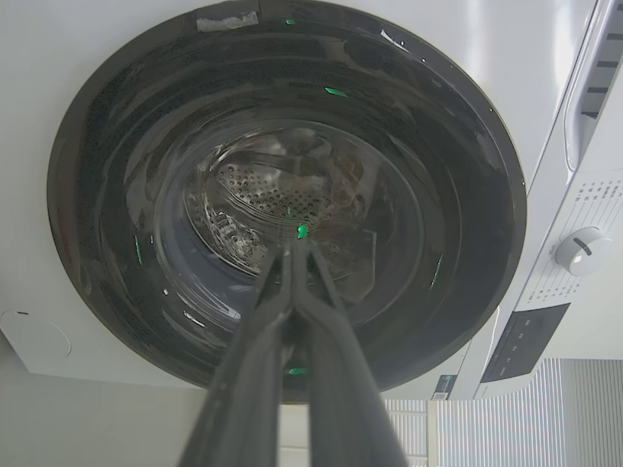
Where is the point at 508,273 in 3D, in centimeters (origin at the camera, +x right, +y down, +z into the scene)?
(21.0, 4.3, 40.0)

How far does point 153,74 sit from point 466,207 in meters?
0.312

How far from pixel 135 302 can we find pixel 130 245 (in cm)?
7.8

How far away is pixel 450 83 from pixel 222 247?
12.71 inches

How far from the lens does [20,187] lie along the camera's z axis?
0.406 meters

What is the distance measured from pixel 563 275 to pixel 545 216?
0.117m

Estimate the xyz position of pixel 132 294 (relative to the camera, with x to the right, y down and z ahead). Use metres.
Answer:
(-0.217, 0.075, 0.447)

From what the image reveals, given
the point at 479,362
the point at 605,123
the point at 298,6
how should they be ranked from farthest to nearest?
1. the point at 479,362
2. the point at 605,123
3. the point at 298,6

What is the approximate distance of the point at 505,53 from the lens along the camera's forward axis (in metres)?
0.316

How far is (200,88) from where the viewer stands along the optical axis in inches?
12.18

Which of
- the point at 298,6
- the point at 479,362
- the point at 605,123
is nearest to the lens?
the point at 298,6

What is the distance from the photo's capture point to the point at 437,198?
368 millimetres

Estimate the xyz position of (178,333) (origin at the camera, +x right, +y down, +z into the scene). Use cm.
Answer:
(-17.3, 13.0, 48.2)

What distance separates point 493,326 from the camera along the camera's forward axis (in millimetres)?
533

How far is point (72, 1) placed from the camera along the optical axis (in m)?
0.304

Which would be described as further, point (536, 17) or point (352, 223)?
point (352, 223)

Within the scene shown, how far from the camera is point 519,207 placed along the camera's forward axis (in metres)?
0.356

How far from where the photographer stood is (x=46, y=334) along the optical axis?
21.01 inches

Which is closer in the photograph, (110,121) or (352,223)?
(110,121)

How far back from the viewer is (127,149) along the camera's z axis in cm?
35.2

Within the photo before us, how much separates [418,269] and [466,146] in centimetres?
15.9

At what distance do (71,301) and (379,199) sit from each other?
1.412 ft

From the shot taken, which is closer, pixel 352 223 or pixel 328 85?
pixel 328 85
